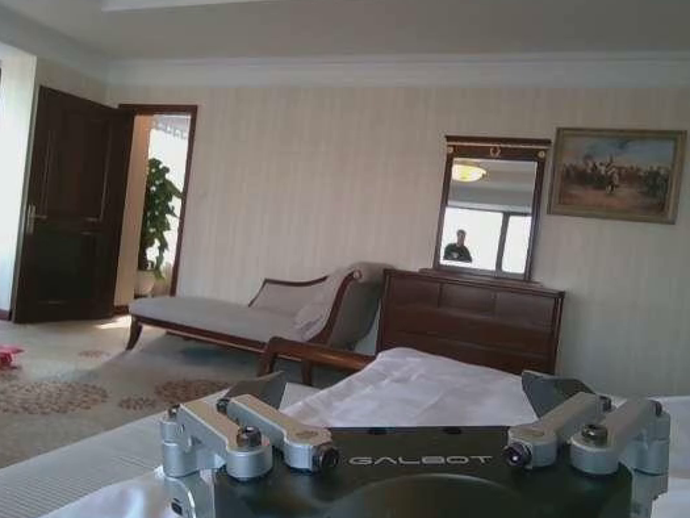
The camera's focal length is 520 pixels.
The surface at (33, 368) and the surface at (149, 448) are two hundred forty centimetres apart.
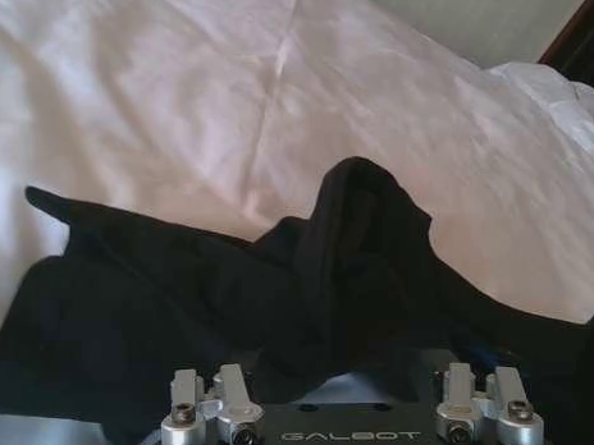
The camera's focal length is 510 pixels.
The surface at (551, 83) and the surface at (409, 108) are ninety-three centimetres apart.
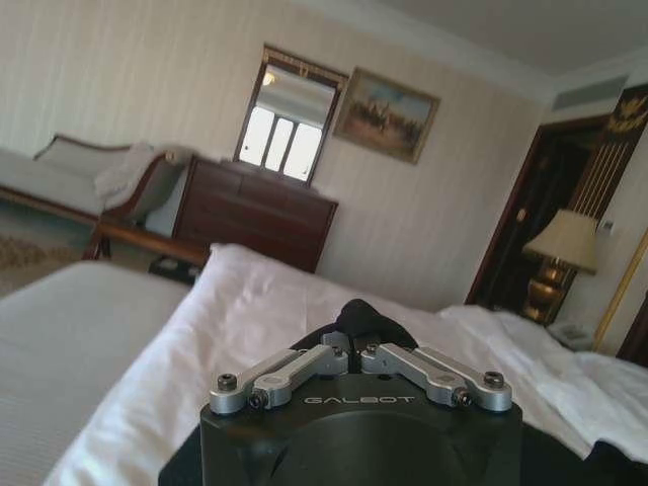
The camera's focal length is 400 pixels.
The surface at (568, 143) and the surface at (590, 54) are seventy centimetres apart.
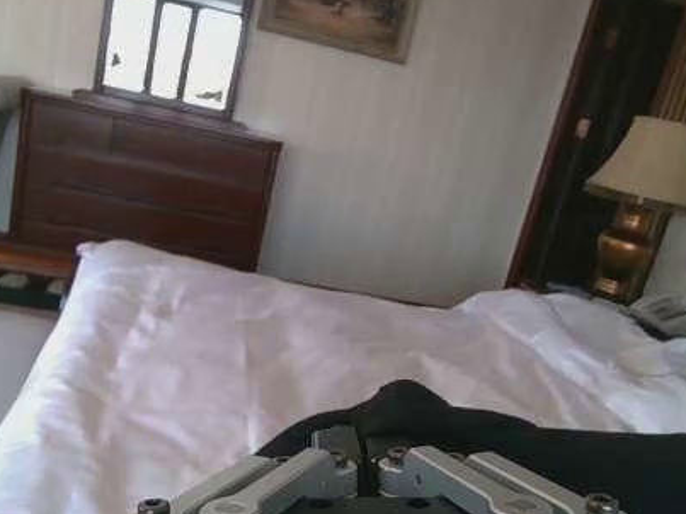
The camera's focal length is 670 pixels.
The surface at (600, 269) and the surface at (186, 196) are one hundred eighty-four centimetres apart.
